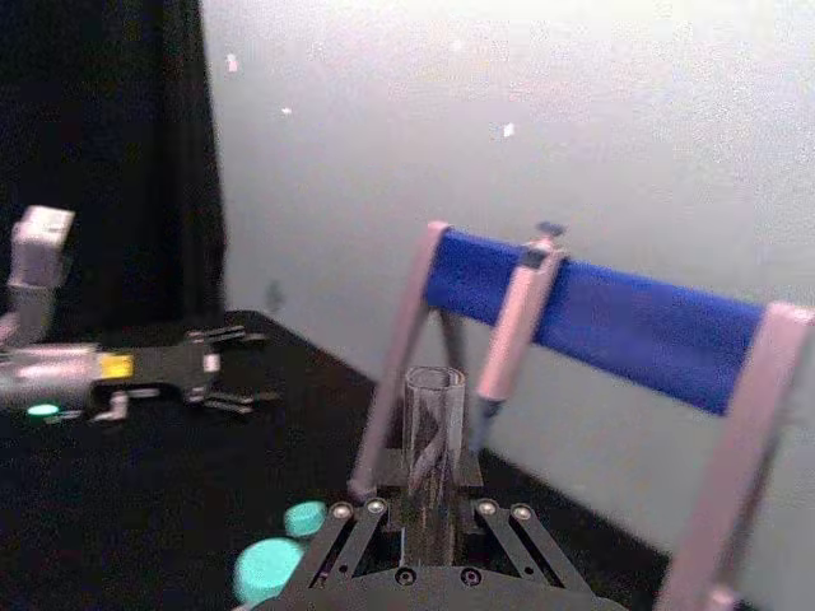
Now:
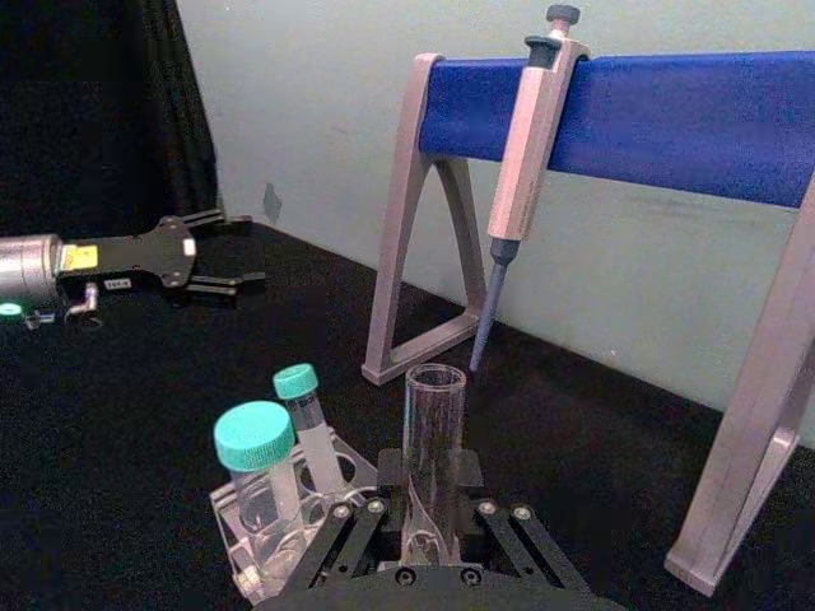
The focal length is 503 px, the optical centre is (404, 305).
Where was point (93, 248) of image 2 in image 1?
[126, 359]
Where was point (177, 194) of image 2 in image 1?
[186, 277]
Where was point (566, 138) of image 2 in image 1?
[549, 321]
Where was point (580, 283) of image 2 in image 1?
[553, 421]
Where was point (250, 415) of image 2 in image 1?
[269, 552]
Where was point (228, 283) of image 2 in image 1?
[243, 401]
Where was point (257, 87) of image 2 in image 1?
[278, 197]
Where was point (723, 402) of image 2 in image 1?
[672, 550]
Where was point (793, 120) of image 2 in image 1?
[719, 349]
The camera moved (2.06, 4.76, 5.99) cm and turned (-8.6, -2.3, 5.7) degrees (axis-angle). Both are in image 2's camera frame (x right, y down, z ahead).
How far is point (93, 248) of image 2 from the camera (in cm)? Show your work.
Same point in image 1: (126, 359)
Lens distortion: small
Corrected for the turn = (126, 359) rotated by (8.6, 2.3, -5.7) degrees = (157, 309)
Parallax in x = 157 − 93 = 64 px
Pixels from centre = 157 − 404 = -247 px
Depth = (focal length × move right − pixels from centre × move ahead) ÷ parallax = (503 × 2.06 − (-247) × 5.99) ÷ 64 = (1036.18 − (-1479.53)) ÷ 64 = 2515.71 ÷ 64 = 39.3 cm
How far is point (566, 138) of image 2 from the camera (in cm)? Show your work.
Same point in image 1: (549, 321)
Lens distortion: small
Corrected for the turn = (549, 321) rotated by (8.6, 2.3, -5.7) degrees = (570, 229)
Parallax in y = 229 − 138 = 91 px
Pixels from centre = 229 − 305 = -76 px
Depth = (focal length × move down − pixels from centre × move ahead) ÷ parallax = (503 × 4.76 − (-76) × 5.99) ÷ 91 = (2394.28 − (-455.24)) ÷ 91 = 2849.52 ÷ 91 = 31.3 cm
